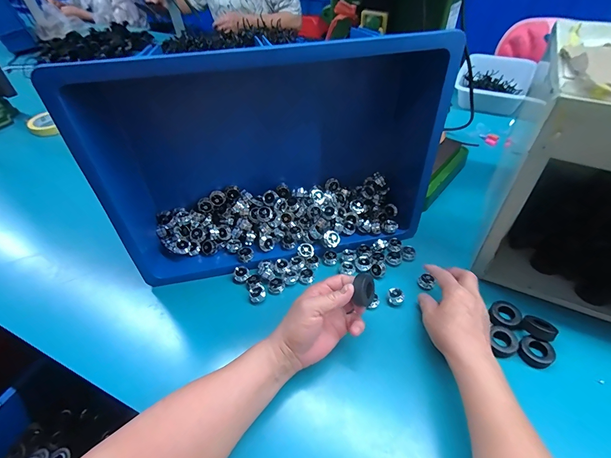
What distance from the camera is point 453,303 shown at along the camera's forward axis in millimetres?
373

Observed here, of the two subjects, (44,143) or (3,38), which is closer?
(44,143)

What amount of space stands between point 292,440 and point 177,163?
1.425 feet

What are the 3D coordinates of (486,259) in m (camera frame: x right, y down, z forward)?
(0.262, 0.045, 0.460)

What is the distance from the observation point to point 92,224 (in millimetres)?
1216

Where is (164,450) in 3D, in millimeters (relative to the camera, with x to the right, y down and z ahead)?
(-131, 206, 294)

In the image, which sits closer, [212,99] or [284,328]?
[284,328]

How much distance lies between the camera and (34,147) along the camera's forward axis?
0.956m

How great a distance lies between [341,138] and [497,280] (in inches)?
13.14

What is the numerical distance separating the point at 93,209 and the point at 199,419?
3.735 feet

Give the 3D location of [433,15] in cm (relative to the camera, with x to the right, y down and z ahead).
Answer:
(19.4, -32.5, 48.3)

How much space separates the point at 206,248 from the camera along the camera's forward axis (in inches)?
19.88

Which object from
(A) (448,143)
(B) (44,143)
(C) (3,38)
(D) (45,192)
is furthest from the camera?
(C) (3,38)

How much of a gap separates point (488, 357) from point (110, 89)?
19.03 inches

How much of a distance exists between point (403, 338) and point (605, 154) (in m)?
0.304

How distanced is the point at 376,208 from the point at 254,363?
0.341 metres

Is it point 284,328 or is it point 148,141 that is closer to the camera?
point 284,328

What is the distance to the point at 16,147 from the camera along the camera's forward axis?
953 millimetres

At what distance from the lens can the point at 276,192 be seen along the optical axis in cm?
53.4

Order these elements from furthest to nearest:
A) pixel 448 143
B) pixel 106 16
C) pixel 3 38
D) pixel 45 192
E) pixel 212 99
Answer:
pixel 106 16 > pixel 3 38 > pixel 45 192 > pixel 448 143 > pixel 212 99

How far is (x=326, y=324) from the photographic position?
38.6cm

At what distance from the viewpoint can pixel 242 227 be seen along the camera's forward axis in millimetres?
519

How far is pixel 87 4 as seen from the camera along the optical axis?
208.2cm
